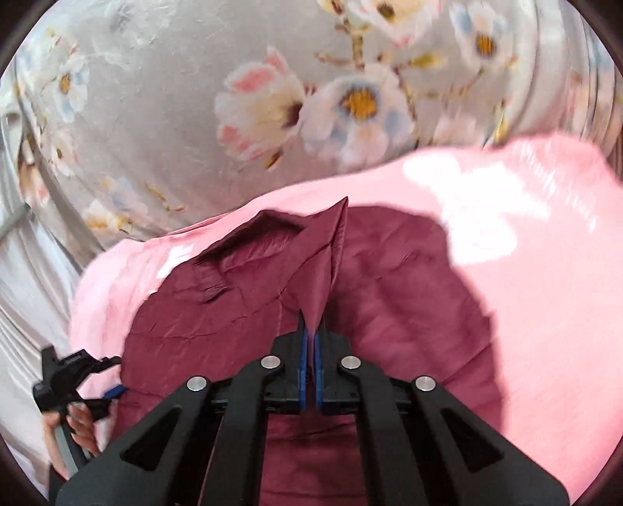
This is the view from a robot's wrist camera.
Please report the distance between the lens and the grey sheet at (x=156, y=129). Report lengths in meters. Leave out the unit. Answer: 0.342
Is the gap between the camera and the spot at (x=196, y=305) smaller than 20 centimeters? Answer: no
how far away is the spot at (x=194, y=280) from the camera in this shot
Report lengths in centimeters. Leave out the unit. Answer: 38.2
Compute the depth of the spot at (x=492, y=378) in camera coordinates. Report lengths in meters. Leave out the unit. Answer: 0.130
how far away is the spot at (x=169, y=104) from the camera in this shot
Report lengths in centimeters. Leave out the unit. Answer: 31.0
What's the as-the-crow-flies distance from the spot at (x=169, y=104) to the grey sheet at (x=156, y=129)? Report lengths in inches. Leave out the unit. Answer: 2.3
